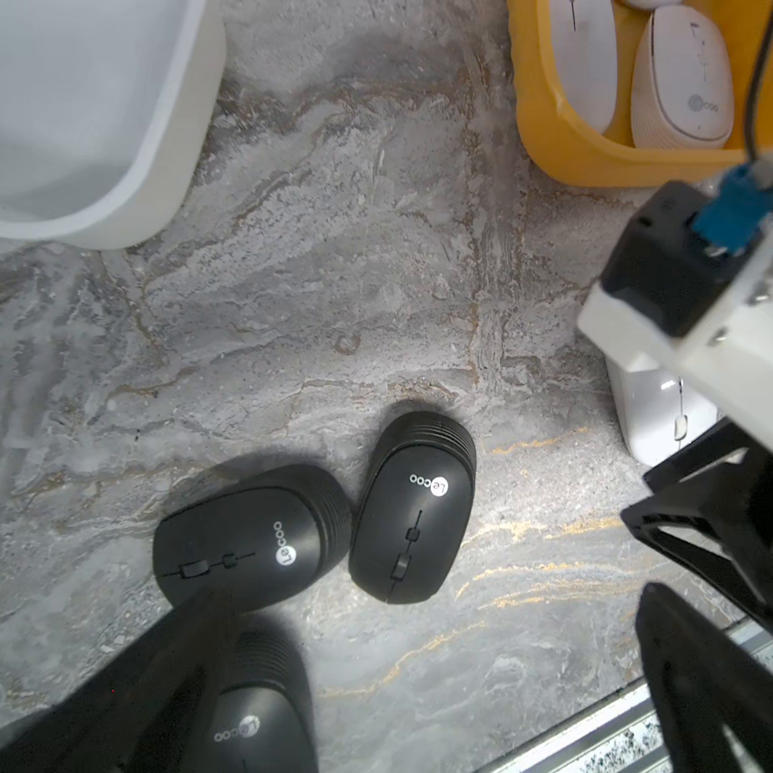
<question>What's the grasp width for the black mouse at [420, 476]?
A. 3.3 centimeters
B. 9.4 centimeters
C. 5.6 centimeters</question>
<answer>C.</answer>
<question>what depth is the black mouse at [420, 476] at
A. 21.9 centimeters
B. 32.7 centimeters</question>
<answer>A.</answer>
